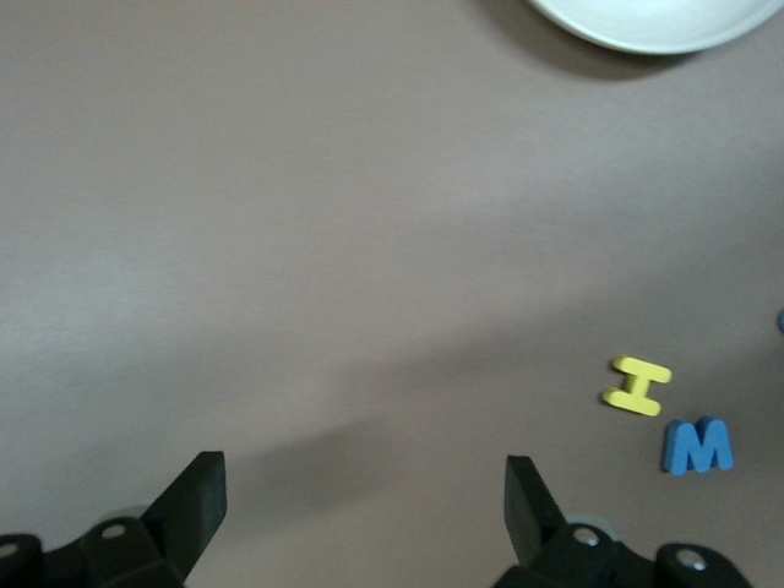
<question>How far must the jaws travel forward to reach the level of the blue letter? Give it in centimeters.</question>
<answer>11.4cm.</answer>
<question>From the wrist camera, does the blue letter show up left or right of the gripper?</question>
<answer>Right.</answer>
